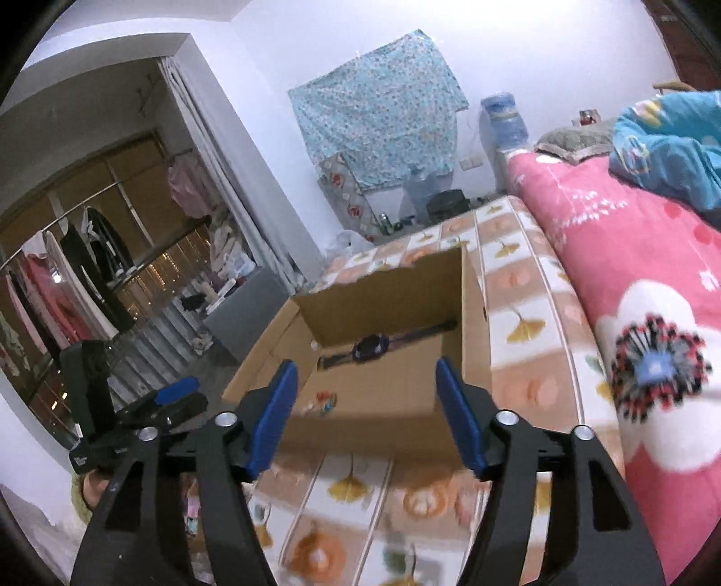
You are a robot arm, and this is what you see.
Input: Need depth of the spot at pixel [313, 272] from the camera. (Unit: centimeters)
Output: 220.8 cm
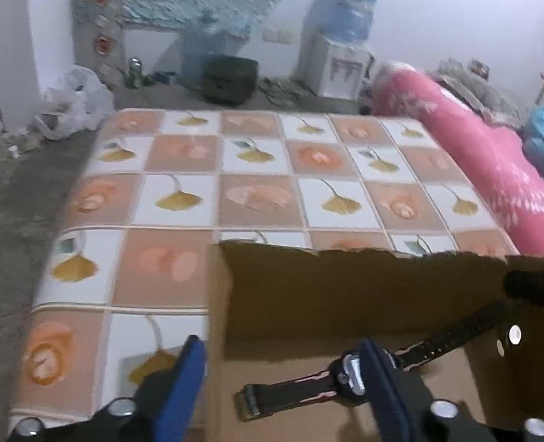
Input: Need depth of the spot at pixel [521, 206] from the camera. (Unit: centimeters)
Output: 43.7 cm
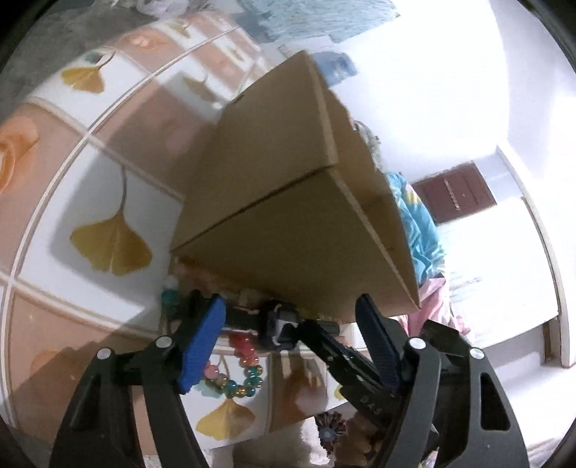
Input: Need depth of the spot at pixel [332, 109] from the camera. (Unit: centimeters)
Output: 26.2 cm
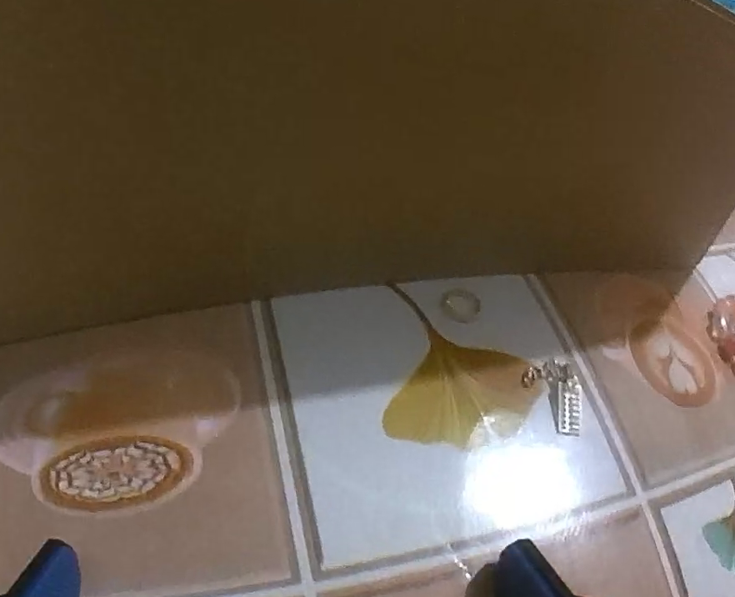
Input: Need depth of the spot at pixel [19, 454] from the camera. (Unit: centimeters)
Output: 11.2 cm
